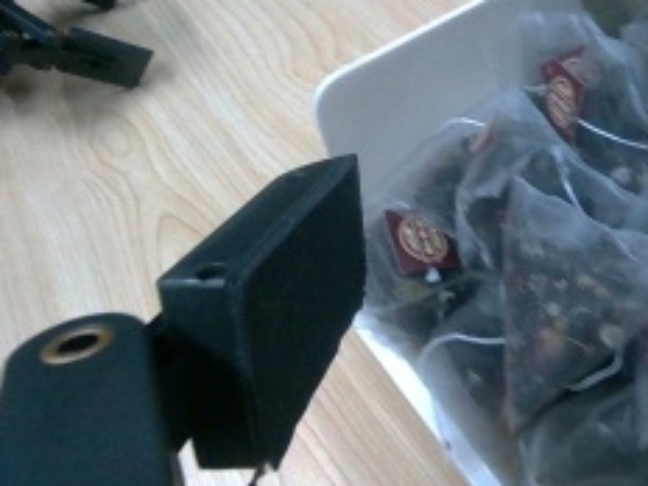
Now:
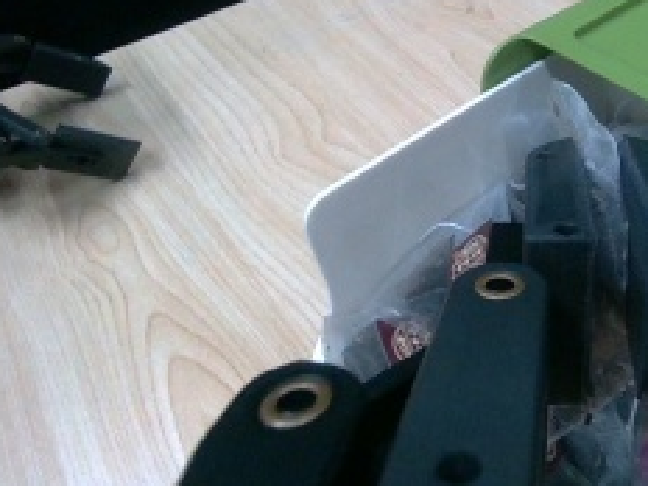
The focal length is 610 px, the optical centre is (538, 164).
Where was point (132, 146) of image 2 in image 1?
[144, 54]
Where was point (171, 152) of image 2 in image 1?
[184, 64]
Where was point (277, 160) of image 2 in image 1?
[289, 76]
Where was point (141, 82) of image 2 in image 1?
out of view
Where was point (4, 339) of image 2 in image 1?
[19, 231]
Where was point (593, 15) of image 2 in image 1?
out of view
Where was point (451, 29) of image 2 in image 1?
out of view
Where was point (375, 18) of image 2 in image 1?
out of view
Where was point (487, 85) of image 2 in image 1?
out of view
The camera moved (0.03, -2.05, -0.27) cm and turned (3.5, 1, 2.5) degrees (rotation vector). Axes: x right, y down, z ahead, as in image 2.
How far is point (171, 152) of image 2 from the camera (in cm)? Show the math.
Match in image 1: (184, 64)
Lens distortion: small
Without the rotation = (184, 64) rotated by (-3.5, -1, -2.5) degrees = (169, 117)
Parallax in y = 117 − 152 = -35 px
Pixels from centre = 117 − 164 = -47 px
Depth = (focal length × move down − pixels from centre × move ahead) ÷ parallax = (610 × (-2.05) − (-47) × (-0.27)) ÷ (-35) = (-1250.5 − 12.69) ÷ (-35) = -1263.19 ÷ (-35) = 36.1 cm
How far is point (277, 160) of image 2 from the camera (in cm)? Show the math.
Match in image 1: (289, 76)
Lens distortion: small
Without the rotation = (289, 76) rotated by (-3.5, -1, -2.5) degrees = (275, 124)
Parallax in y = 124 − 160 = -36 px
Pixels from centre = 124 − 164 = -40 px
Depth = (focal length × move down − pixels from centre × move ahead) ÷ parallax = (610 × (-2.05) − (-40) × (-0.27)) ÷ (-36) = (-1250.5 − 10.8) ÷ (-36) = -1261.3 ÷ (-36) = 35.0 cm
